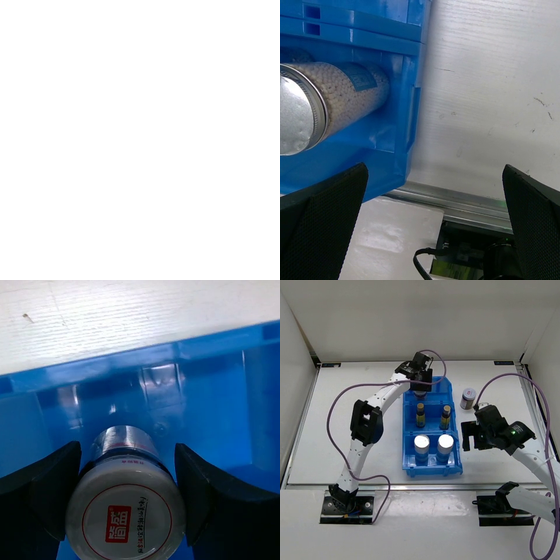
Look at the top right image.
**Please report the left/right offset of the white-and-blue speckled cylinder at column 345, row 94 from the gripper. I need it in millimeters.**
Left by 70 millimeters.

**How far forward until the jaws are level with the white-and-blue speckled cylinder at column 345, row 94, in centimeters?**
5.9 centimeters.

